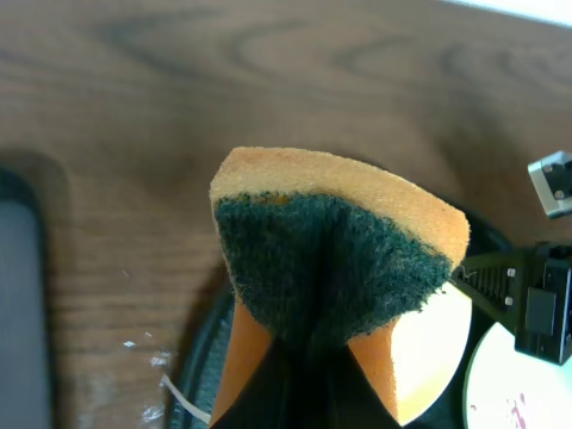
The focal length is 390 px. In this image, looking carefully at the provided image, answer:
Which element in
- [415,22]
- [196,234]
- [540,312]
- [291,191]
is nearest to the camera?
[291,191]

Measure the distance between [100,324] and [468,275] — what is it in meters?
0.261

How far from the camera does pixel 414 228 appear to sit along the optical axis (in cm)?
7.3

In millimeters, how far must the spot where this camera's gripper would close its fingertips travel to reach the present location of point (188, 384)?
180

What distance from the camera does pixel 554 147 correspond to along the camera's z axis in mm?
445

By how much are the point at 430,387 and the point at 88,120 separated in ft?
1.046

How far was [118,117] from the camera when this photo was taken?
0.282 metres

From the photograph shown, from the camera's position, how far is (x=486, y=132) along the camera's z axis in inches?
16.09

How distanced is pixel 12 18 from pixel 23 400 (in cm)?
24.7

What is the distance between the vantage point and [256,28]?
341 mm

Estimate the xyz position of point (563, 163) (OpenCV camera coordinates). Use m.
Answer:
(0.177, -0.032, 0.234)

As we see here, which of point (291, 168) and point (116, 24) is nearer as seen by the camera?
point (291, 168)

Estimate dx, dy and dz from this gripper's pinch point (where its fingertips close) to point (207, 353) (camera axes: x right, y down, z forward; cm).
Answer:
(-5.5, 5.6, 15.9)

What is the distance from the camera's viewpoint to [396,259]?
0.073 m

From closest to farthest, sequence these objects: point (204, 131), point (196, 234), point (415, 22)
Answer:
point (196, 234) → point (204, 131) → point (415, 22)

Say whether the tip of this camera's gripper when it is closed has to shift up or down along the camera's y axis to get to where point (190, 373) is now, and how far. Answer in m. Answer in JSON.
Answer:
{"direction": "down", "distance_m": 0.067}

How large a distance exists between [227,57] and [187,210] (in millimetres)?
135

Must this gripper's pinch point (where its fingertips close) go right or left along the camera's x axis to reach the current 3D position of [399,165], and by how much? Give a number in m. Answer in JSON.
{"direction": "right", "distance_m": 0.102}

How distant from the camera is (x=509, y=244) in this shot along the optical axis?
35.1cm

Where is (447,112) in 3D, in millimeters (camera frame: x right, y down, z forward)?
(170, -107, 395)

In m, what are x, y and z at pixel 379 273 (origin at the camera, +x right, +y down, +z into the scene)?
(0.018, 0.012, 0.075)

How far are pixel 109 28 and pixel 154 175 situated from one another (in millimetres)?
120

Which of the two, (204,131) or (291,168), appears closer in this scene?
(291,168)

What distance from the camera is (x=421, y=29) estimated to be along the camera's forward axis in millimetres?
414

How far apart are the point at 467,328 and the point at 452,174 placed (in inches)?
5.88

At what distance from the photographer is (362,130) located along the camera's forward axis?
35.2 cm

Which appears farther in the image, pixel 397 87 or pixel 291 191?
pixel 397 87
